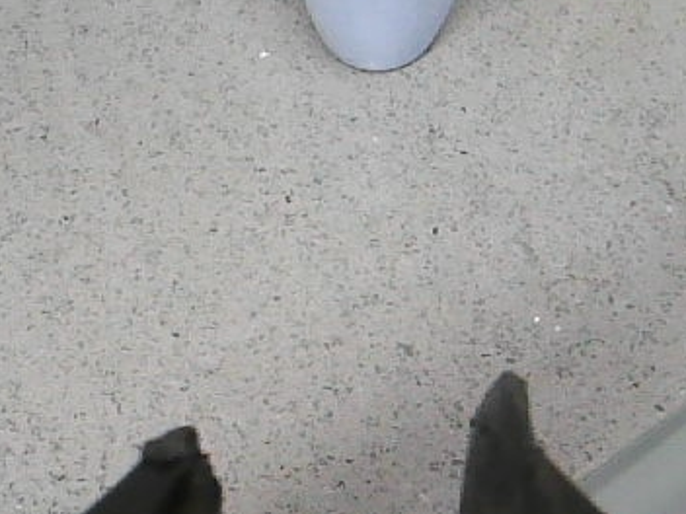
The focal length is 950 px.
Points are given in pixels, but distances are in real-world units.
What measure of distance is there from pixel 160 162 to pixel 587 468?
0.211m

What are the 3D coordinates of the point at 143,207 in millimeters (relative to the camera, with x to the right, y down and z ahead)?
(-82, -20, 396)

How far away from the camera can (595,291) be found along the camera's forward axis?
1.235 ft

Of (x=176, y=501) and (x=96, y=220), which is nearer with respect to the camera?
(x=176, y=501)

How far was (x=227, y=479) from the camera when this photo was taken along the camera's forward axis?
1.142 feet

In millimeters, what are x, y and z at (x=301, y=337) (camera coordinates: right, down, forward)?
(-16, 31, 371)

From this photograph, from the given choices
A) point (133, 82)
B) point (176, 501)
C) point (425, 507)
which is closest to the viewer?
point (176, 501)

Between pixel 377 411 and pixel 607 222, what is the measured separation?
12.3 cm

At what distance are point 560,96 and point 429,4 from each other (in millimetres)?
77

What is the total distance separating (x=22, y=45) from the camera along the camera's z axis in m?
0.431

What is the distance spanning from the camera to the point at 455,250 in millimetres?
385

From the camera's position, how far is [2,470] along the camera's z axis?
0.351m

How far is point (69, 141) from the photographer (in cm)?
41.0

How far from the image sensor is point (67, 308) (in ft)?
1.238

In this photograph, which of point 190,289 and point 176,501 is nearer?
point 176,501

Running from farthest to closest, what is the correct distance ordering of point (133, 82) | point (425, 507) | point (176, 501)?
point (133, 82) → point (425, 507) → point (176, 501)

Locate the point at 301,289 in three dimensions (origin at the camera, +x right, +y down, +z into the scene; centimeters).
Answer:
(-1.7, 1.3, 37.9)

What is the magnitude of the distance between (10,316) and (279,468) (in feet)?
0.403

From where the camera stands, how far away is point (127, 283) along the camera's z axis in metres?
0.382

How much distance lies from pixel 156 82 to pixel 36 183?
2.68 inches

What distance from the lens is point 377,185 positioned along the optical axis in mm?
398

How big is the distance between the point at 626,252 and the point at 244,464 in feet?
0.566

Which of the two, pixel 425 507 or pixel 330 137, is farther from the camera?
pixel 330 137
